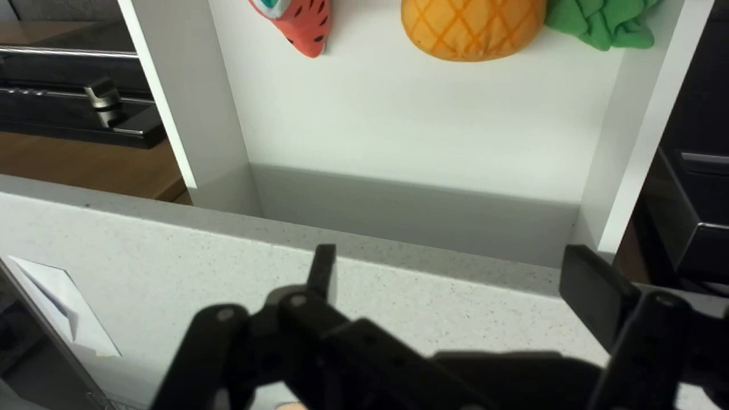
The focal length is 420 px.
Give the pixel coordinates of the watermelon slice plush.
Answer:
[304, 25]

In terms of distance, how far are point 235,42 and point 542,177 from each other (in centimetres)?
32.6

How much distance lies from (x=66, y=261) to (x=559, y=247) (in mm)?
523

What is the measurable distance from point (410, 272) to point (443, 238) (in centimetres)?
18.3

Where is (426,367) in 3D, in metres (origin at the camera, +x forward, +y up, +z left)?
(0.083, -0.032, -0.012)

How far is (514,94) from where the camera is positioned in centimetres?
35.9

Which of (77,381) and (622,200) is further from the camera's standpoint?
(77,381)

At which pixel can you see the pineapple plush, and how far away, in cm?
(472,25), 25.1 cm

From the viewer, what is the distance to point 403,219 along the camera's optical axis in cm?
47.4

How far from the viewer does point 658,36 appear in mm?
247

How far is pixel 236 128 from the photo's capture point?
0.466 m

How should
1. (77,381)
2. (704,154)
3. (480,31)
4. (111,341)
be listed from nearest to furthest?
(480,31)
(704,154)
(111,341)
(77,381)

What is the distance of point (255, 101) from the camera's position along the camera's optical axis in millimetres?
446

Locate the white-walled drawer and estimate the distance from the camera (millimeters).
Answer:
[427,125], 401 millimeters

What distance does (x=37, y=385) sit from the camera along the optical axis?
760mm

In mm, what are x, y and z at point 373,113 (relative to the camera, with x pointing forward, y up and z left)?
(412, 91, -7)

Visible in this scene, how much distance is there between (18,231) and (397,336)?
16.41 inches

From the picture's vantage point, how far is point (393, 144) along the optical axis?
1.393ft

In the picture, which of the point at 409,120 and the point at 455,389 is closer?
the point at 455,389

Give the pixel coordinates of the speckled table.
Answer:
(341, 279)

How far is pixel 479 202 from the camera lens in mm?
432
